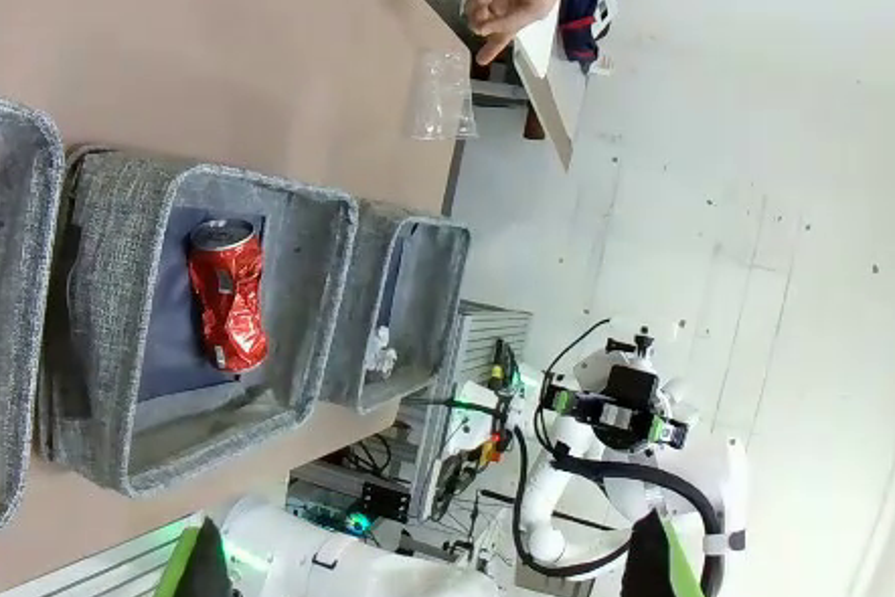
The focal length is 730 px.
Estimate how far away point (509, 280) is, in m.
3.687
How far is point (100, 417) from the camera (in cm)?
43.2
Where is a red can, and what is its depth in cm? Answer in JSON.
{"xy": [223, 245], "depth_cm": 54.4}
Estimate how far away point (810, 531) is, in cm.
318.2
